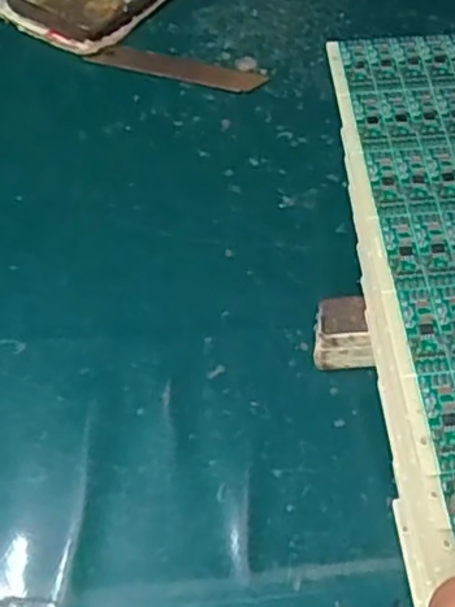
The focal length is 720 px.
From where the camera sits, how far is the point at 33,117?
37.7 cm

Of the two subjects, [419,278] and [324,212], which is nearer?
[419,278]

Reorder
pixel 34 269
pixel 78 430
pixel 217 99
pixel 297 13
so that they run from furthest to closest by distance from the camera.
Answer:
pixel 297 13 > pixel 217 99 > pixel 34 269 > pixel 78 430

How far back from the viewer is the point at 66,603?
246 mm

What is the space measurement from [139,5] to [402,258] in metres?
0.252

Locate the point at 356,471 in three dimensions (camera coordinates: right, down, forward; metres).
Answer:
(0.048, 0.062, 0.268)

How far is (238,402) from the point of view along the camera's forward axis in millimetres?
283

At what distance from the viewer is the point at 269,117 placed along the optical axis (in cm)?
37.5

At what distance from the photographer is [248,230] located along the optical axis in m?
0.332

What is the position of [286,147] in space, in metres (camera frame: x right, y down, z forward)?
(0.030, -0.080, 0.362)

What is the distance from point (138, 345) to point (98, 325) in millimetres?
19

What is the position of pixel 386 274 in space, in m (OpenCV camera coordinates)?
(0.057, -0.010, 0.253)

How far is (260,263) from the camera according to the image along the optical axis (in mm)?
322

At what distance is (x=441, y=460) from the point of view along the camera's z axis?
0.714 ft

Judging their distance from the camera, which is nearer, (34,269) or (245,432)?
(245,432)

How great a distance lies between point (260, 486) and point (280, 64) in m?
0.241

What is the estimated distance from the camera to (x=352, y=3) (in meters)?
0.429

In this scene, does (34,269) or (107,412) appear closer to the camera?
(107,412)

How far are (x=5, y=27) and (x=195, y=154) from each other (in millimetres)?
150

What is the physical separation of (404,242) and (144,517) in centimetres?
13.4

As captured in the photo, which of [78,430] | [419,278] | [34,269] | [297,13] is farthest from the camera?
[297,13]

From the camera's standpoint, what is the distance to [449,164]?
0.278 m

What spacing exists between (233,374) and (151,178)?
4.51 inches
